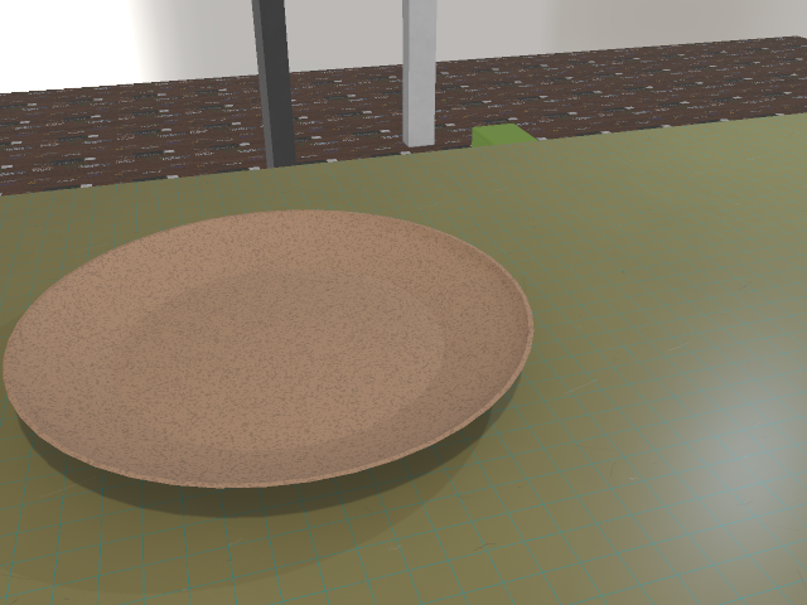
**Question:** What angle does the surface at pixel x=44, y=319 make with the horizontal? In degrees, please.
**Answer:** 31 deg

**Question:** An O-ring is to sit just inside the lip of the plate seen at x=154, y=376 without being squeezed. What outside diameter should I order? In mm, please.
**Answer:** 215 mm

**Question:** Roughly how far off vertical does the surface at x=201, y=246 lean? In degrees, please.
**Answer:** 65 deg

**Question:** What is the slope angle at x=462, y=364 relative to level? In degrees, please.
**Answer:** 21 deg

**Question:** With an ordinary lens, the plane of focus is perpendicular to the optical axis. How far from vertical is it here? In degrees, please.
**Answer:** 30 deg

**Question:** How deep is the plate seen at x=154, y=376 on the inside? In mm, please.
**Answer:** 17 mm

